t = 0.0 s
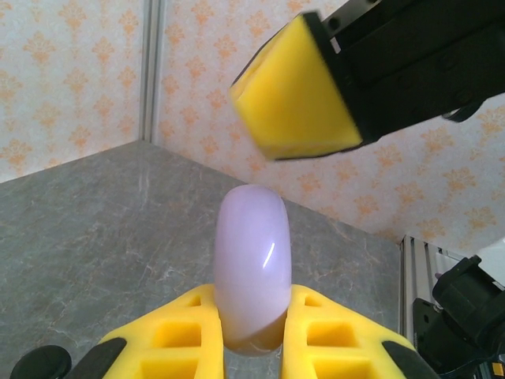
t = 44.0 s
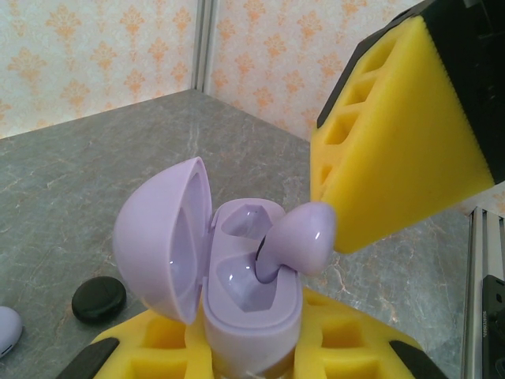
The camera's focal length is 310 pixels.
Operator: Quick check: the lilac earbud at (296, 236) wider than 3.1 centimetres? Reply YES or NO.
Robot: NO
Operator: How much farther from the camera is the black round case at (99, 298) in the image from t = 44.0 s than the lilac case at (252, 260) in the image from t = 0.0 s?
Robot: 22.7 centimetres
